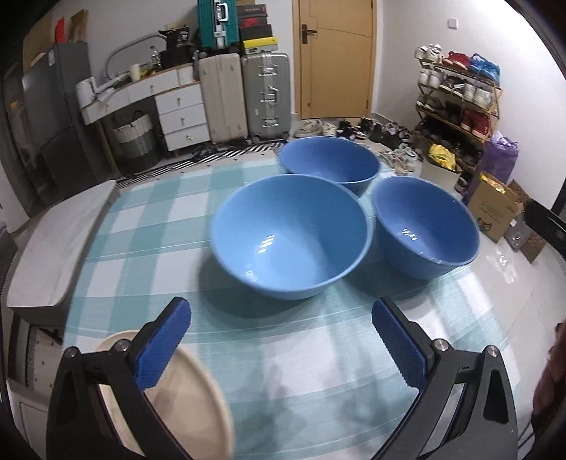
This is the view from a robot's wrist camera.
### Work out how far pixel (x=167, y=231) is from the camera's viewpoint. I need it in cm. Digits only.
33.6

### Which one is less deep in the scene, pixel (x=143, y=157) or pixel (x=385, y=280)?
pixel (x=385, y=280)

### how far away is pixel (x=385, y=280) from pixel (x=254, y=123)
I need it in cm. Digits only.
153.7

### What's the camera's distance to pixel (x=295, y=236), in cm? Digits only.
29.5

